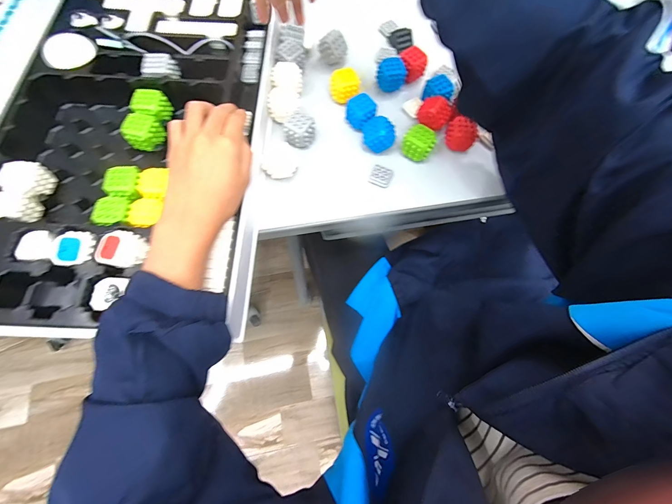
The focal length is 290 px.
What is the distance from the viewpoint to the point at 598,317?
18.9 centimetres

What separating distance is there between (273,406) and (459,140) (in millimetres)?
825

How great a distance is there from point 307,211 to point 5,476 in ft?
3.699

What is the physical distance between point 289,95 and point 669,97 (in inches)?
13.99

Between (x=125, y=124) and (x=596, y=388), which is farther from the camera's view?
(x=125, y=124)

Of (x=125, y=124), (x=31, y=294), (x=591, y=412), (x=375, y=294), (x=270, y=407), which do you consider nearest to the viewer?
(x=591, y=412)

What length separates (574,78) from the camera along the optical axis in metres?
0.229

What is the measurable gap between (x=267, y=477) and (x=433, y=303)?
705 mm

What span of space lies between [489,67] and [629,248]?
177mm

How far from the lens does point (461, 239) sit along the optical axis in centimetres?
54.3

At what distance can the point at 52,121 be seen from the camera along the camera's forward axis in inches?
14.69

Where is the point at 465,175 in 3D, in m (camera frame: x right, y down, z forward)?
(0.172, -0.102, 0.384)

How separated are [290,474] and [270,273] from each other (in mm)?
561

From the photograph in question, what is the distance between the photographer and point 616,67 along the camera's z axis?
19.9 cm

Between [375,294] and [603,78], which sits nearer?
[603,78]

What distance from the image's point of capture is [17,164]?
1.062 ft

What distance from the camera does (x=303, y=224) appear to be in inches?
14.47

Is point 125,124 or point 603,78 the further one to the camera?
point 125,124

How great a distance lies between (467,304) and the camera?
16.44 inches

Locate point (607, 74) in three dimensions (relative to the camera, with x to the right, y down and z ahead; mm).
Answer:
(191, -125, 203)

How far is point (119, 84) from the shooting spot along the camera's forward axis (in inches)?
14.12

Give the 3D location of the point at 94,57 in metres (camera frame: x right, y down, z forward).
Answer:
(-0.308, -0.249, 0.369)

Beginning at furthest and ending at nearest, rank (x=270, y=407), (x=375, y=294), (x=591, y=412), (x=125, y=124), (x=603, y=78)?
(x=270, y=407) > (x=375, y=294) > (x=125, y=124) > (x=603, y=78) > (x=591, y=412)
